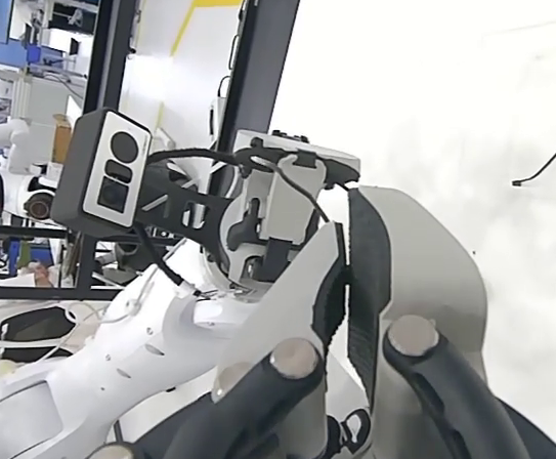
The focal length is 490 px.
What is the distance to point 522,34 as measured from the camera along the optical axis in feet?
0.98

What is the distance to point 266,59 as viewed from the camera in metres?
1.08

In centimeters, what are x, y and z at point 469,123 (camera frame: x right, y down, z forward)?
(13.6, -7.3, 33.7)

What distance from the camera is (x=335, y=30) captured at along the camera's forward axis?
19.76 inches

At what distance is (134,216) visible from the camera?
30.9 cm

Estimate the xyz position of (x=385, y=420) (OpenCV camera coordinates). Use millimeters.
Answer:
(19, 34, 87)

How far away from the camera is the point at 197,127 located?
2483 mm

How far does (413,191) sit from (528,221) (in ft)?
0.37

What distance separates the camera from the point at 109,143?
0.922 ft

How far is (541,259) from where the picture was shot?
280 millimetres

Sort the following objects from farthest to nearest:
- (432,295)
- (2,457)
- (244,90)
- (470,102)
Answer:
(244,90), (2,457), (470,102), (432,295)

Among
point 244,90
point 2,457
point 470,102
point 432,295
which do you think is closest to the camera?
point 432,295

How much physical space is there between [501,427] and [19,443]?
1.755ft

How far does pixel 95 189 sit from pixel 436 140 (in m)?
0.24

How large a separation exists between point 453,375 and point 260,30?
1.14 metres

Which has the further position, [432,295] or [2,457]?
[2,457]

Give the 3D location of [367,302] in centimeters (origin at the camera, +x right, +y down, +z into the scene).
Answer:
(1.8, 1.6, 10.2)

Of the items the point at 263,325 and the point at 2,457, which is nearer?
the point at 263,325

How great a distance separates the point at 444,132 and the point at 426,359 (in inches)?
12.23

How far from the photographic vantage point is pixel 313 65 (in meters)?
0.54

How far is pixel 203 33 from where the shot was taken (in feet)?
8.49

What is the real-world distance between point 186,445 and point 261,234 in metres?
0.17
